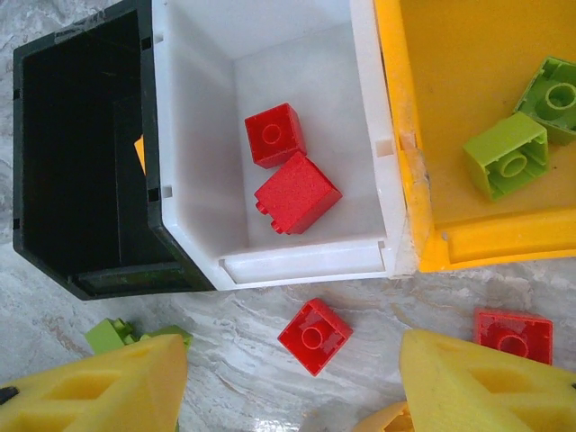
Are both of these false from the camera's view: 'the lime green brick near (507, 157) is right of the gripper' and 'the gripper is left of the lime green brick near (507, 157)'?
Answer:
No
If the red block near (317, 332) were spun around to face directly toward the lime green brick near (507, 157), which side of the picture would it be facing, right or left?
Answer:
Right
